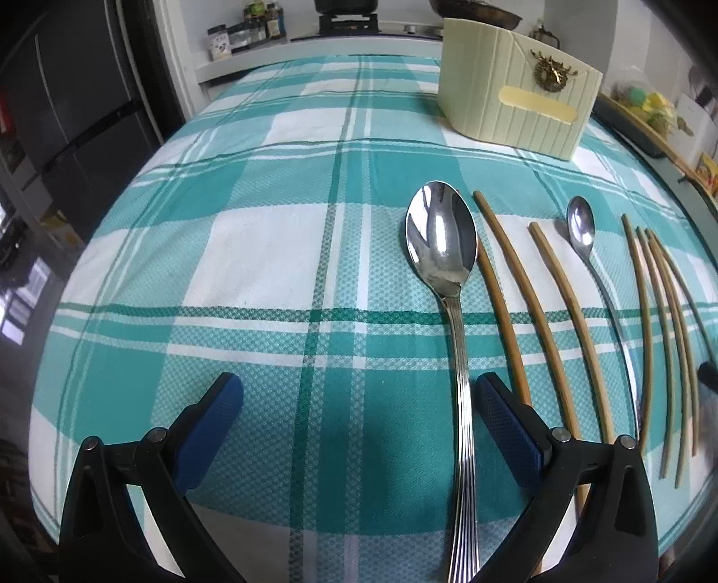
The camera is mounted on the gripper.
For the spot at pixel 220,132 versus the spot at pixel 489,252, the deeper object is the spot at pixel 220,132.
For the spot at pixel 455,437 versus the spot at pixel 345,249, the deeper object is the spot at pixel 345,249.
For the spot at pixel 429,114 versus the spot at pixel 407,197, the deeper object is the spot at pixel 429,114.
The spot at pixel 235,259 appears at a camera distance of 149 mm.
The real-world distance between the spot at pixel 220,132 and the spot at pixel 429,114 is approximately 243 mm.
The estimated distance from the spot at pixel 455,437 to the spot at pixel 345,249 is 108 mm.
